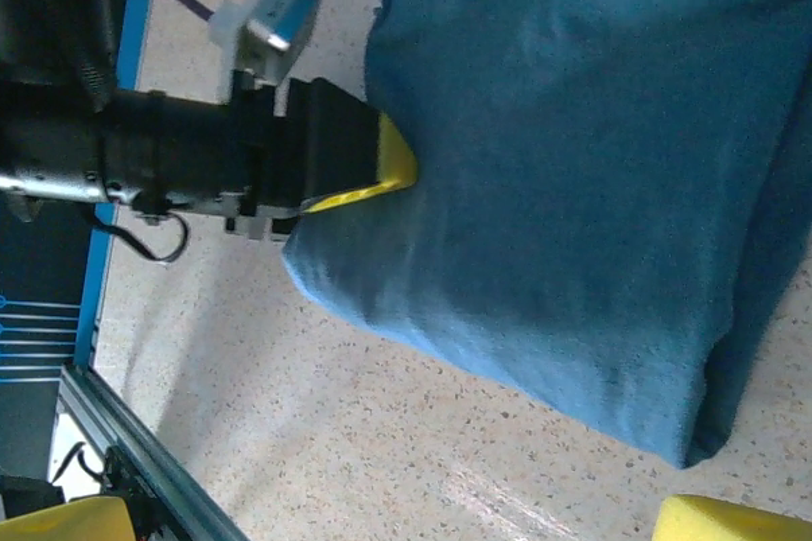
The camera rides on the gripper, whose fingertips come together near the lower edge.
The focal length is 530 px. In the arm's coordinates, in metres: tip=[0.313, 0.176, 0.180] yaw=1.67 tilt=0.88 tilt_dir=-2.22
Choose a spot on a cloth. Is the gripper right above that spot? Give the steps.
Cloth: at (652, 160)
Spot straight below the gripper: (648, 440)
Offset right in the picture ≈ 0.009 m
Offset up in the picture ≈ 0.111 m
Picture right, in the arm's axes = (cos(yaw), sin(yaw)) = (cos(1.67), sin(1.67)) = (-0.099, 0.995)
Picture up, in the arm's axes = (-sin(yaw), cos(yaw)) = (-0.995, -0.099)
Move = offset right * picture right + offset up * picture up = 0.009 * (-0.099, 0.995) + 0.111 * (-0.995, -0.099) = (-0.111, -0.002) m
Target = tip + move = (0.313, 0.176) + (-0.111, -0.002) = (0.202, 0.174) m
Length of the move = sqrt((-0.111)^2 + (-0.002)^2) = 0.111 m
Lined up (within 0.02 m)? 0.111 >= 0.02, so no
